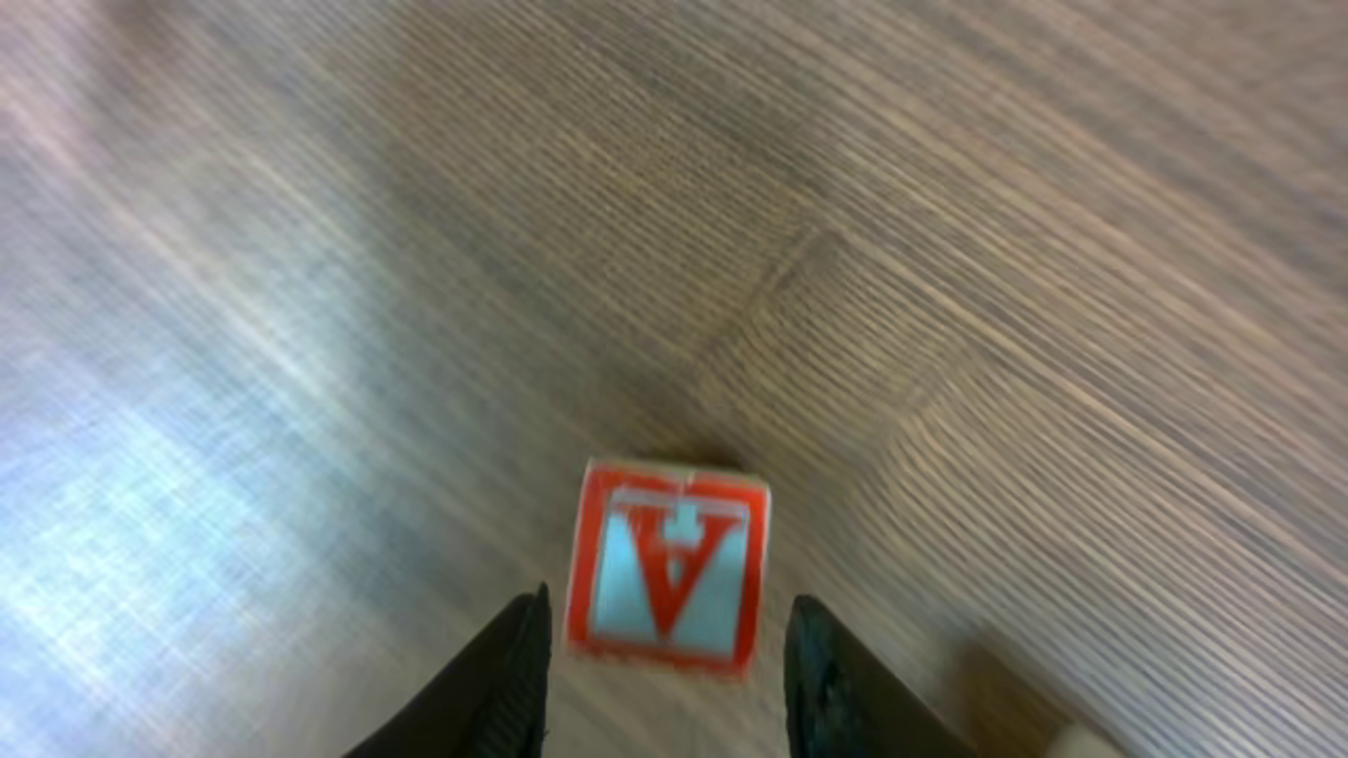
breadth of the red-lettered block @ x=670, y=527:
0.03 metres.
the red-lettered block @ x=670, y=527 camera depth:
0.11 metres.
